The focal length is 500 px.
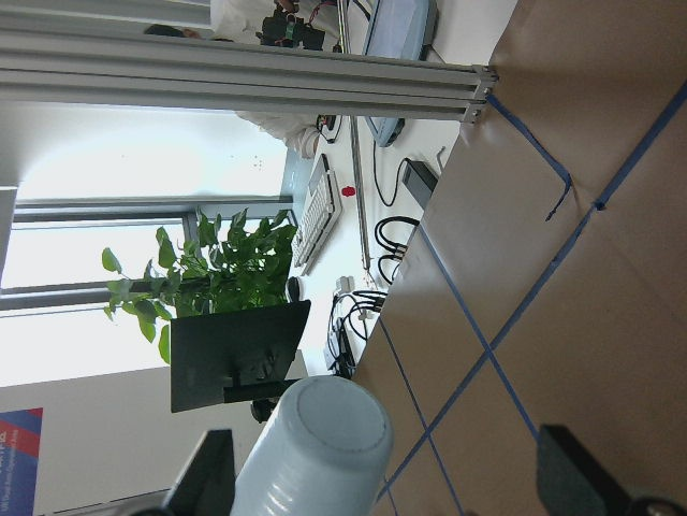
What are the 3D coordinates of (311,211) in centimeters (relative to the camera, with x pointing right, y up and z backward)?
(-10.0, 13.8, -147.9)

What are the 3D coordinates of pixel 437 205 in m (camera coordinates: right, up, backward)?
(0.136, 0.077, -0.743)

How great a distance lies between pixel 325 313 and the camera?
150.3 cm

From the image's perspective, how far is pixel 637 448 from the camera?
456mm

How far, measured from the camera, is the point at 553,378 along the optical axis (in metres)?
0.549

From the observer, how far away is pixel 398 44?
91.1 centimetres

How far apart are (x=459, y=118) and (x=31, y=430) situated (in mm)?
2662

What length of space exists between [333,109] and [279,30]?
770 mm

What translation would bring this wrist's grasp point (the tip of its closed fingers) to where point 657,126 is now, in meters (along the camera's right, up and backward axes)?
(0.251, 0.168, -0.259)

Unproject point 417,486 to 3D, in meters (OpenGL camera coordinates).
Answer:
(0.124, -0.397, -0.868)

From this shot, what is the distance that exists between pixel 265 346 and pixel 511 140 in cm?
84.8

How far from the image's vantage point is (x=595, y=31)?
1.537 feet

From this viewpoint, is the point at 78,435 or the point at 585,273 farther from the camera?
the point at 78,435

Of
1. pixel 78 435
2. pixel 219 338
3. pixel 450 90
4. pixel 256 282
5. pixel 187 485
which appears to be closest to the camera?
pixel 187 485

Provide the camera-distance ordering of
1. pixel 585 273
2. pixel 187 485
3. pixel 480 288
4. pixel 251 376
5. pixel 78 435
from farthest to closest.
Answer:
pixel 78 435, pixel 251 376, pixel 480 288, pixel 585 273, pixel 187 485

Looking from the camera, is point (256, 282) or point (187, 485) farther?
point (256, 282)

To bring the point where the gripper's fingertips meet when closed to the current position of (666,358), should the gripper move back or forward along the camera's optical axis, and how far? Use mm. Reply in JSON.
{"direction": "forward", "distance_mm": 264}

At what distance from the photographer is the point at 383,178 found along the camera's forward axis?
3.509ft

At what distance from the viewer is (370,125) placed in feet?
3.459

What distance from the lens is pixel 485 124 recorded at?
0.625m

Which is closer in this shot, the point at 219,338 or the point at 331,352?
the point at 219,338

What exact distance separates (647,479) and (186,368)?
1.004 meters

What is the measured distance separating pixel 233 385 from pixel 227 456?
1249mm

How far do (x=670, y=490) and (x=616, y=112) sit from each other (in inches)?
13.24

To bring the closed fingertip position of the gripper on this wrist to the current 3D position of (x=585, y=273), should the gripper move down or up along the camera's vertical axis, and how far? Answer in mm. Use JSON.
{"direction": "up", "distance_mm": 42}

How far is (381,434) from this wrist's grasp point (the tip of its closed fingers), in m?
0.069

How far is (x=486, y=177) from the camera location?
63.1cm
